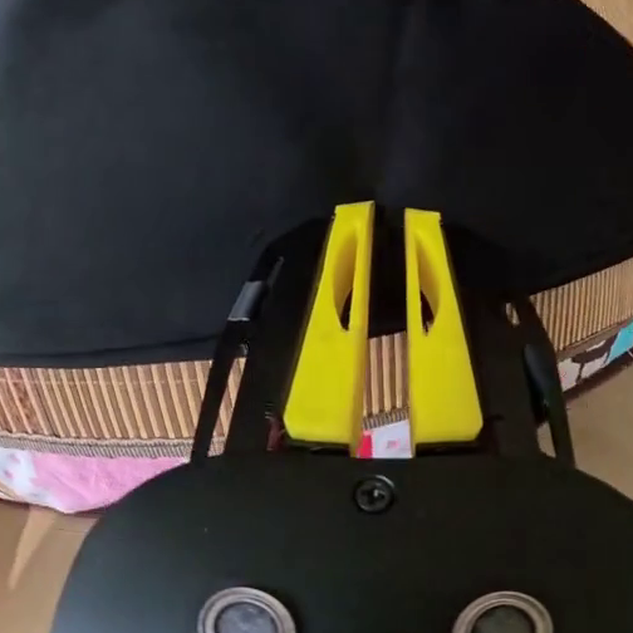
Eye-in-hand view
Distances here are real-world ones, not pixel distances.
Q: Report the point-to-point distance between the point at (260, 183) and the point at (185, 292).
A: 2 inches
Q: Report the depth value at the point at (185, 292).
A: 5 inches
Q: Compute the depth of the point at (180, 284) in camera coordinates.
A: 5 inches
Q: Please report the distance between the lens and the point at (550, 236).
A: 6 inches
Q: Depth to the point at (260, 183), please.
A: 5 inches
